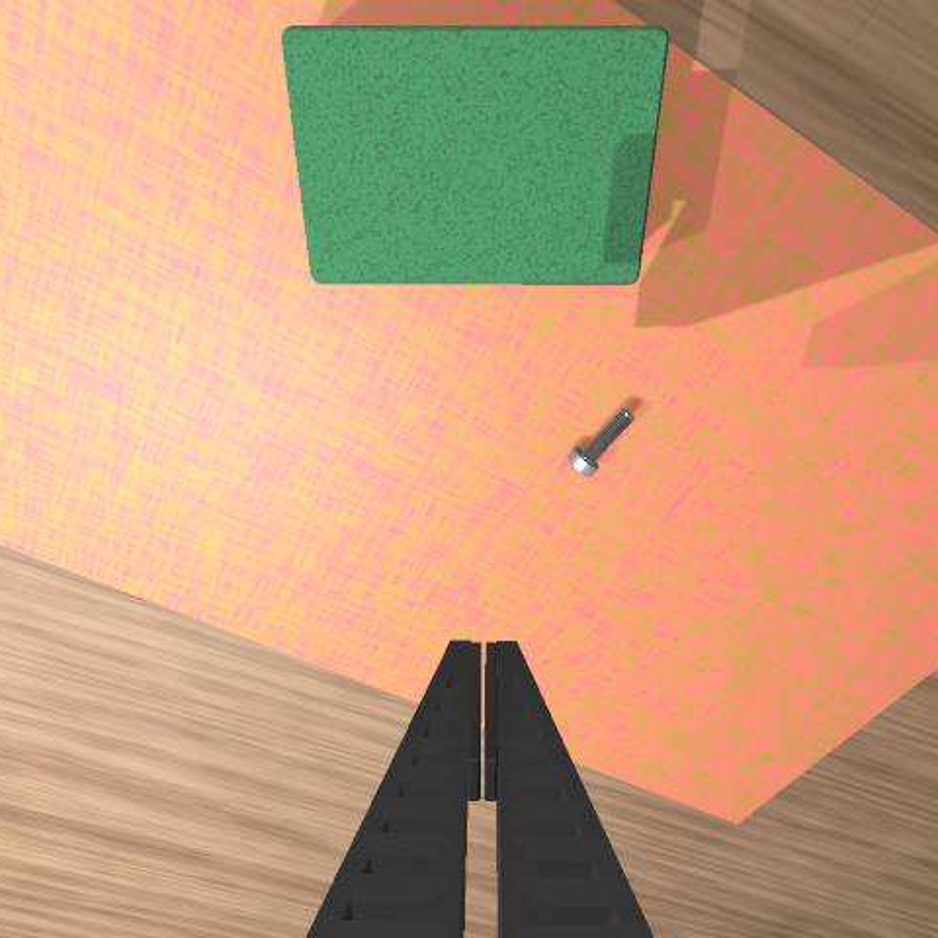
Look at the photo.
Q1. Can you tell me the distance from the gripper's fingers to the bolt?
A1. 4.2 in, roughly.

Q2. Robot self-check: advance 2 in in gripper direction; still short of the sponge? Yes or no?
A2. yes

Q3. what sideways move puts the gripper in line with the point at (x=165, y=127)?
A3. About 3.7 in left, I think.

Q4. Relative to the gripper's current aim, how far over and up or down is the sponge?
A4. 0.1 in left and 3.7 in up to line up with the sponge.

